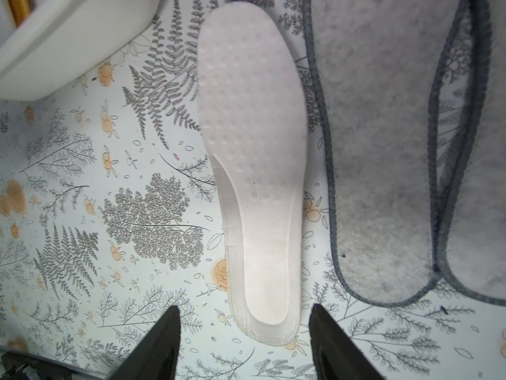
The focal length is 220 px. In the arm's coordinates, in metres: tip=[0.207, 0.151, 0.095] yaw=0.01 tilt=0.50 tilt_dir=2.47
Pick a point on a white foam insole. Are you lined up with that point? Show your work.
White foam insole: pixel (251, 133)
Spot straight below the gripper: (284, 247)
Offset right in the picture ≈ -0.027 m
Offset up in the picture ≈ 0.082 m
Picture right, in the arm's axes = (cos(yaw), sin(yaw)) = (cos(0.01), sin(0.01)) = (1.000, 0.010)
Picture up, in the arm's axes = (-sin(yaw), cos(yaw)) = (-0.010, 1.000)
Move = offset right * picture right + offset up * picture up = -0.027 * (1.000, 0.010) + 0.082 * (-0.010, 1.000) = (-0.028, 0.082) m
New position = tip + move = (0.207, 0.151) + (-0.028, 0.082) = (0.179, 0.233) m
Length of the move = sqrt((-0.028)^2 + 0.082^2) = 0.087 m
Lined up (within 0.02 m)? 0.087 >= 0.02, so no
